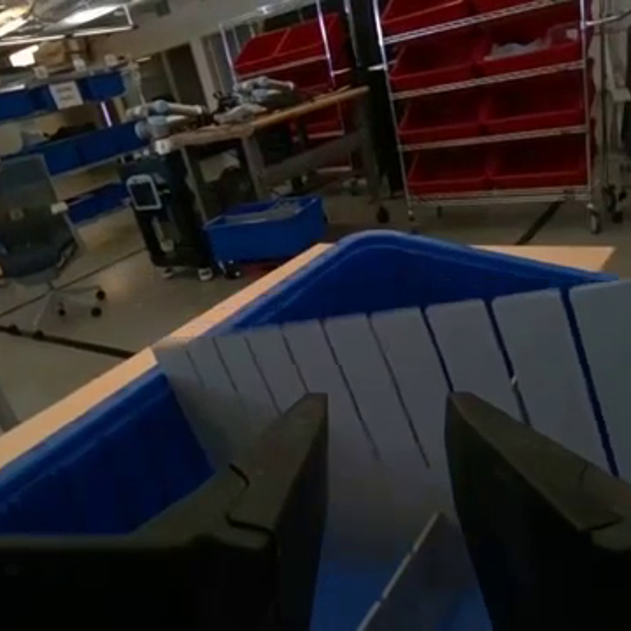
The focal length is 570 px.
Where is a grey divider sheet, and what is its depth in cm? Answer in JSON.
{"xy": [531, 316], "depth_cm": 24.8}
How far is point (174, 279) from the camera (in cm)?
409.0
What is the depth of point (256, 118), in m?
3.371
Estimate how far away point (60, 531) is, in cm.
35.0
